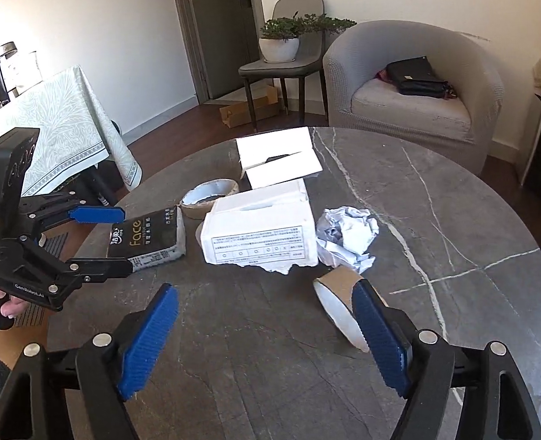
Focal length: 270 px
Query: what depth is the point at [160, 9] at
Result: Roughly 5 feet.
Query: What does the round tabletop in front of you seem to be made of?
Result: Dark grey stone or a stone-look material
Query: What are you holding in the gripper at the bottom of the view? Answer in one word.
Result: Nothing
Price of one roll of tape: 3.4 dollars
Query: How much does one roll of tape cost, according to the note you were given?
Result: One roll of tape costs 3.4 dollars.
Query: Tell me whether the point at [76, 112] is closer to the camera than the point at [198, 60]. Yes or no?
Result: Yes.
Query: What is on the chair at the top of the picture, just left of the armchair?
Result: A potted green plant
